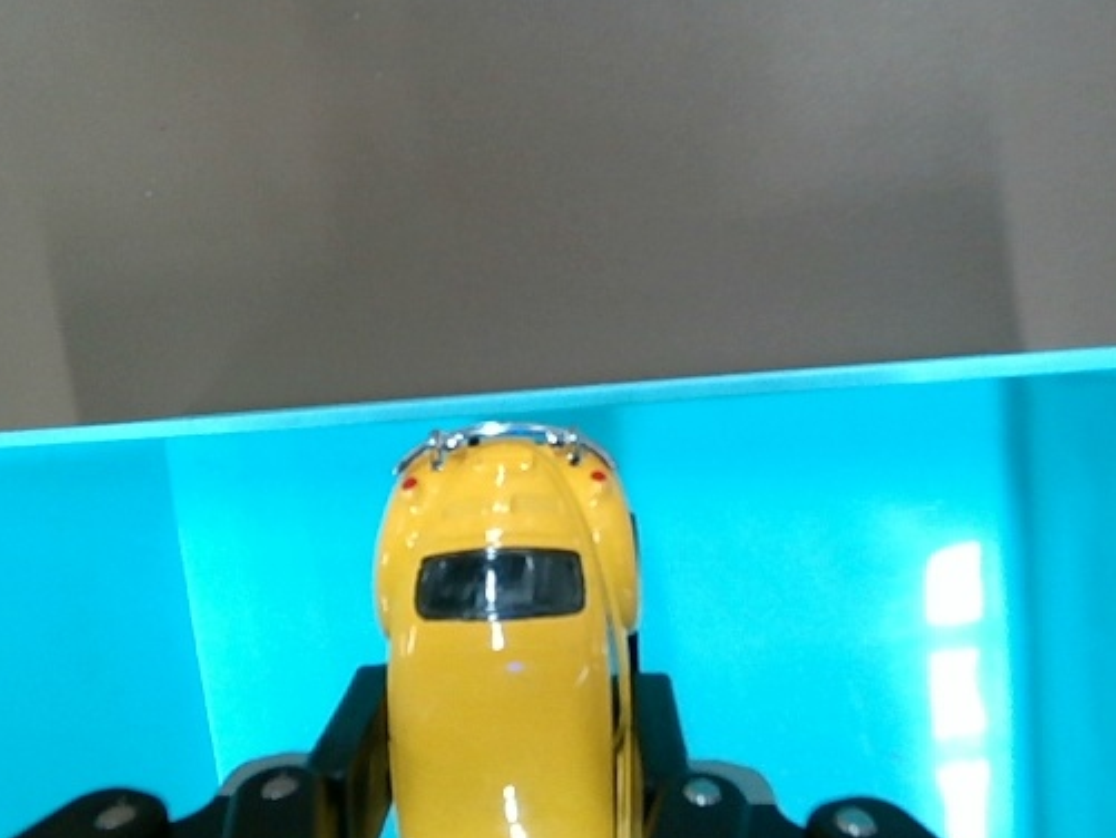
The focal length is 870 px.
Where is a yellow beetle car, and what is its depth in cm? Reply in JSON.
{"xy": [506, 705], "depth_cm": 13.8}
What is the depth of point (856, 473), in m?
0.265
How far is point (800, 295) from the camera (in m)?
0.263
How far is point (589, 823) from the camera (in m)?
0.139
